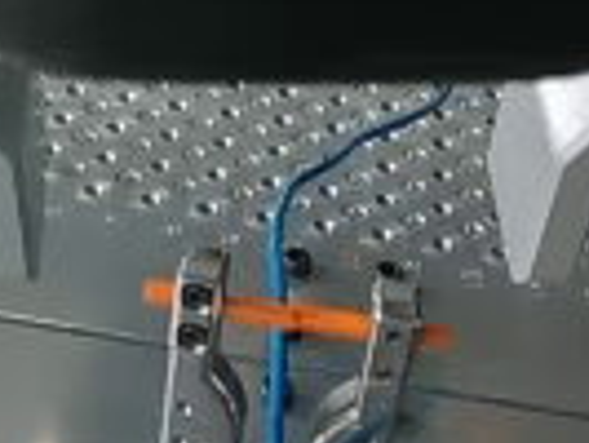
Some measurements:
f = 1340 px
between point (x=24, y=369) and point (x=405, y=330) which is further from camera Answer: point (x=24, y=369)
The clip located at (x=197, y=365) or point (x=316, y=183), which one's closer? Answer: the clip located at (x=197, y=365)
How far is it from the clip located at (x=197, y=365) over to point (x=316, y=183), in millimeters? Answer: 297 mm
Distance from point (x=24, y=369) to point (x=569, y=369), in millimeters? Answer: 164 mm
How much distance separates the camera from point (x=298, y=241), in millimeters? Answer: 450 mm
What distance is point (x=81, y=405) from the camera at, in millimeters? Answer: 380 mm
Find the real distance, not the image one, between point (x=405, y=330) and point (x=298, y=241). [millimeters] Answer: 275 mm
what is distance of point (x=502, y=400) to the camera
[millimeters] Answer: 404 mm
